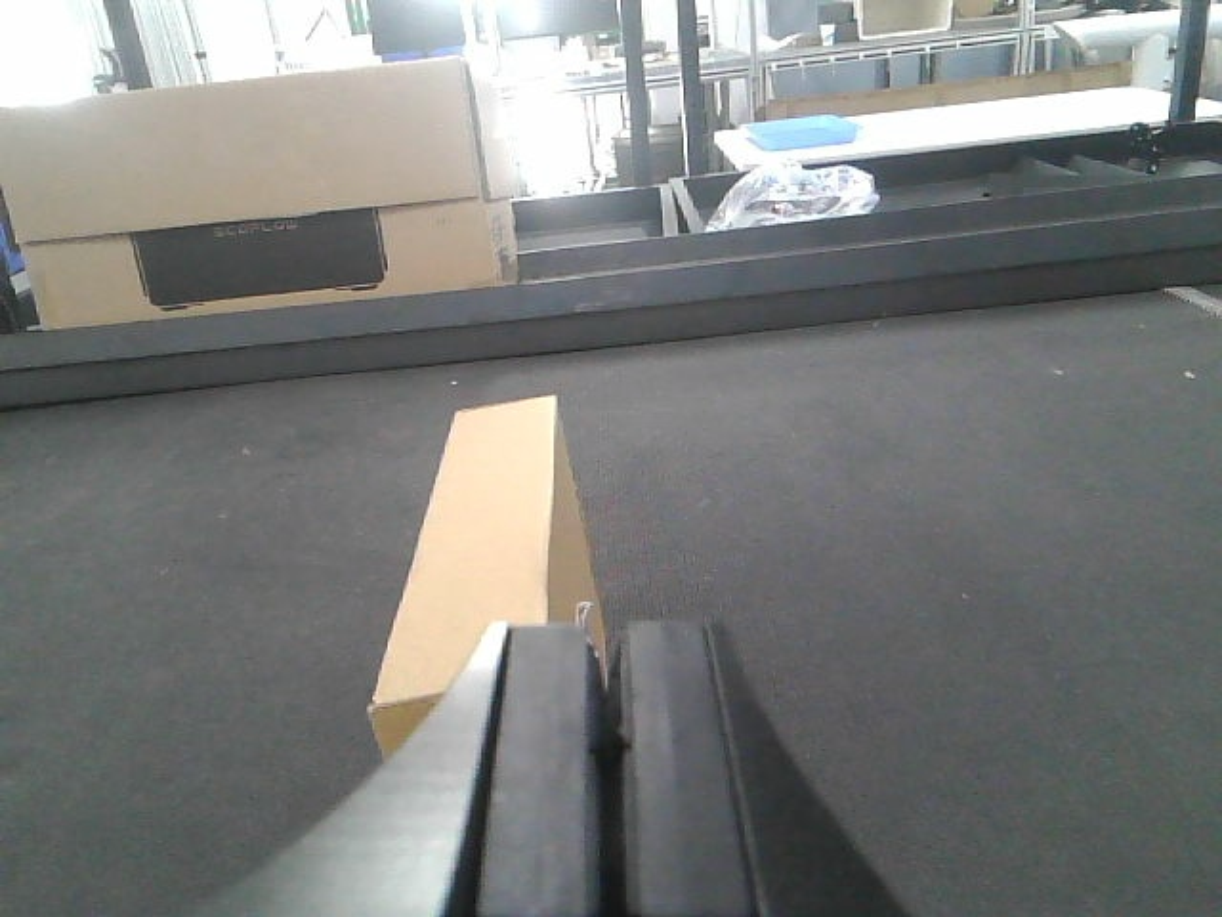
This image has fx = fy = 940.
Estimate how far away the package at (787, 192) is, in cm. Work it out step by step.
Physical size ≈ 26.0 cm
Opposite edges: (725, 199), (873, 183)
Apparent size = √((873 - 725)² + (199 - 183)²) = 149 px
Distance = focal length · physical size / apparent size = 940 · 26.0 / 149 = 164.0 cm
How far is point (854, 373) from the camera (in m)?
0.848
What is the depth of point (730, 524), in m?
0.637
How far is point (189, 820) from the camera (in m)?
0.444
